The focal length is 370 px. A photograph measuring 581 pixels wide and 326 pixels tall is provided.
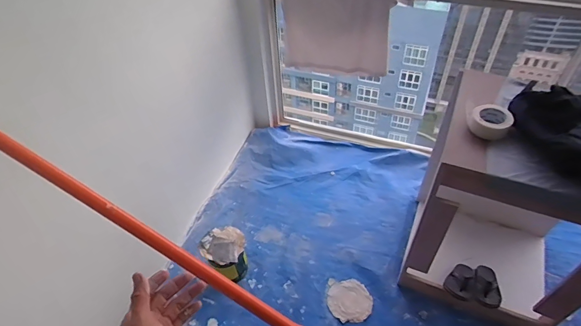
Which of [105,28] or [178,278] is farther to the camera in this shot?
[105,28]

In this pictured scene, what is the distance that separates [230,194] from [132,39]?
2.860 feet

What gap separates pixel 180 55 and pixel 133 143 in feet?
1.585

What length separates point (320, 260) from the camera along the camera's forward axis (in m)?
1.716

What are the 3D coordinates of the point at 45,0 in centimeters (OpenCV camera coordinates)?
(-96.6, -64.3, 146.7)

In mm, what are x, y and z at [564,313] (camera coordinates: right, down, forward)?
(1006, 555, 1366)

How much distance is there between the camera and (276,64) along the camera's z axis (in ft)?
6.654

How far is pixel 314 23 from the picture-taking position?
77.37 inches

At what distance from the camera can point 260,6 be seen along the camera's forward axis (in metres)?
1.772

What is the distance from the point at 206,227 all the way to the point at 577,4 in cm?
204.4

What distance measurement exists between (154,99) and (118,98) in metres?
0.166

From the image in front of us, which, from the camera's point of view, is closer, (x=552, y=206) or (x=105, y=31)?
(x=552, y=206)

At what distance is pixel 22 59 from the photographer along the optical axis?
1.477m

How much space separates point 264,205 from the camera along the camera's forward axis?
189.0 centimetres

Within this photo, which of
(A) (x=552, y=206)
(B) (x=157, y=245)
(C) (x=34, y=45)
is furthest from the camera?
(C) (x=34, y=45)

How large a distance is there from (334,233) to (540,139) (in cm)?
101.2

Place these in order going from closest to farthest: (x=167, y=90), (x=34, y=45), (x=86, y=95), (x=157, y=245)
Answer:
(x=157, y=245) → (x=34, y=45) → (x=86, y=95) → (x=167, y=90)

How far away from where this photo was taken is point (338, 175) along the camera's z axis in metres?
2.052

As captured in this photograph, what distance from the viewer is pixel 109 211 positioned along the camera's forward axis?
48.8 cm

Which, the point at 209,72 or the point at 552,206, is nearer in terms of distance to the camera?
the point at 552,206

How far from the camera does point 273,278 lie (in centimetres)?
166.3

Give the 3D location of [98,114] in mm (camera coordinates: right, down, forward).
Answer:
(-861, -218, 1668)

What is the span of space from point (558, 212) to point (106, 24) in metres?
1.802
